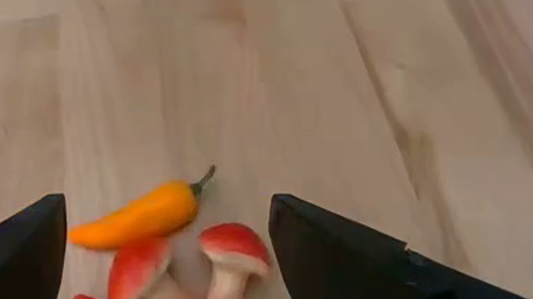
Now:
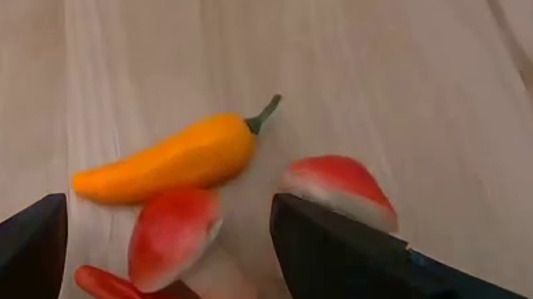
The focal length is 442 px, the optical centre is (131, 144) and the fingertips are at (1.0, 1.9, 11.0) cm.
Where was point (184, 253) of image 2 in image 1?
[145, 281]
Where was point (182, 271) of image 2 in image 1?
[143, 294]
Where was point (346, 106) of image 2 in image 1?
[267, 171]
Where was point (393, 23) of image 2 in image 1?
[304, 105]
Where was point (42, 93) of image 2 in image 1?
[46, 170]
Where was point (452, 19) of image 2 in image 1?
[347, 101]
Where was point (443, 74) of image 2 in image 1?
[339, 143]
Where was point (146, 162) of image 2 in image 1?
[121, 218]
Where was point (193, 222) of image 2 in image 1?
[151, 260]
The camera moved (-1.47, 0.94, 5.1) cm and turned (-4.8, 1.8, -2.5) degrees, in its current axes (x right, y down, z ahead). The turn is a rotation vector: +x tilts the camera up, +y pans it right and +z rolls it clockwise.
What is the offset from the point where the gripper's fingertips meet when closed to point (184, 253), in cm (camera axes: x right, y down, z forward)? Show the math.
Same point in image 1: (145, 281)
Lens distortion: small
With the camera's turn undone = (145, 281) rotated by (4.8, -1.8, 2.5) degrees = (126, 241)
Disparity in x = 126 - 184 = -58 px
Pixels from centre = 126 - 131 = -5 px
Depth = (focal length · move right - pixels from centre · move ahead) / disparity = (442 · (-1.47) - (-5) · 5.1) / (-58) = (-649.74 - (-25.5)) / (-58) = -624.24 / (-58) = 10.8 cm
Right of the camera = (x - centre x) · depth / focal length = (184 - 131) · 10.8 / 442 = 1.3 cm
Down from the camera = (y - centre y) · depth / focal length = (253 - 144) · 10.8 / 442 = 2.7 cm
Offset = (right, down, depth) - fingertips = (1.3, 2.7, 10.8) - (1.0, 1.9, 11.0) = (0.3, 0.8, -0.2) cm
Would the fingertips close on that exact spot? yes
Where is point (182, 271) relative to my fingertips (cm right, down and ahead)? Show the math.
Same point in image 1: (143, 294)
Lens distortion: small
With the camera's turn undone = (143, 294) rotated by (4.8, -1.8, 2.5) degrees = (123, 254)
Disparity in x = 123 - 182 = -59 px
Pixels from centre = 123 - 131 = -8 px
Depth = (focal length · move right - pixels from centre · move ahead) / disparity = (442 · (-1.47) - (-8) · 5.1) / (-59) = (-649.74 - (-40.8)) / (-59) = -608.94 / (-59) = 10.3 cm
Right of the camera = (x - centre x) · depth / focal length = (182 - 131) · 10.3 / 442 = 1.2 cm
Down from the camera = (y - centre y) · depth / focal length = (271 - 144) · 10.3 / 442 = 3.0 cm
Offset = (right, down, depth) - fingertips = (1.2, 3.0, 10.3) - (1.0, 1.9, 11.0) = (0.2, 1.1, -0.7) cm
Would the fingertips close on that exact spot? yes
